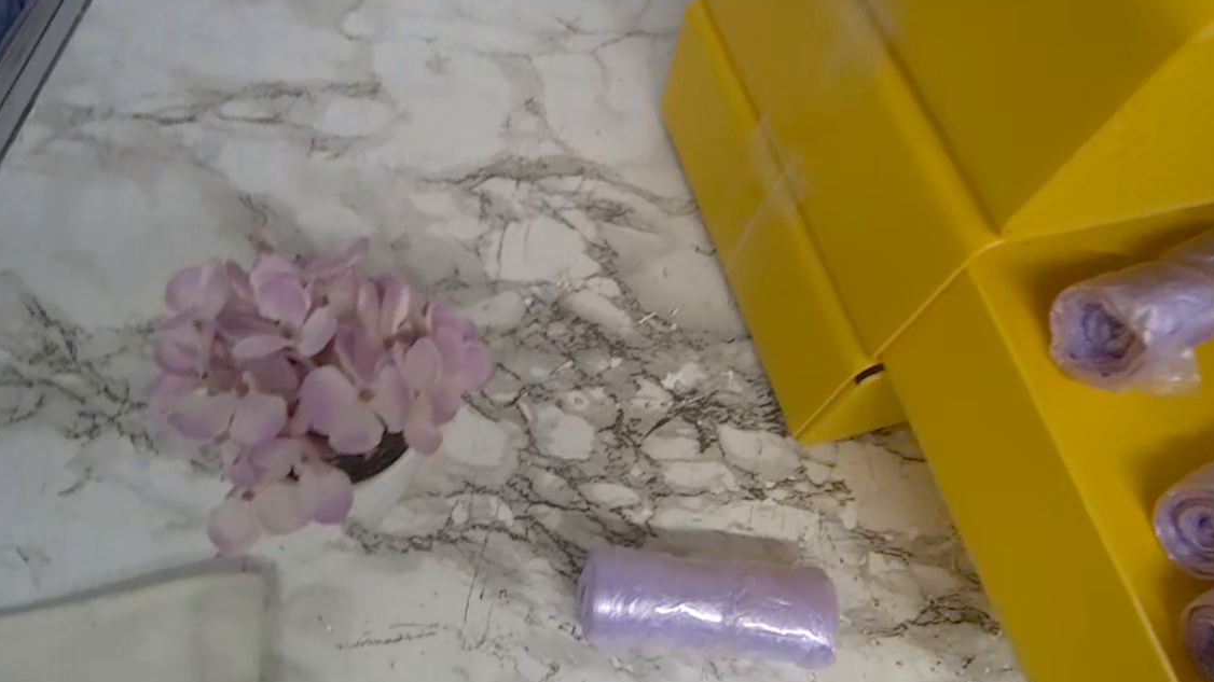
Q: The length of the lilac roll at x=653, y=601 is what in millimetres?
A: around 102 millimeters
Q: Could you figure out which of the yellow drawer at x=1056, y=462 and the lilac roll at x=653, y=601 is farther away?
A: the lilac roll
